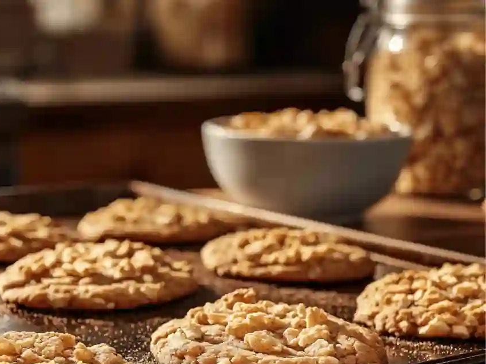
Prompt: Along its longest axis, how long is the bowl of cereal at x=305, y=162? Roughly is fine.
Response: approximately 0.10m

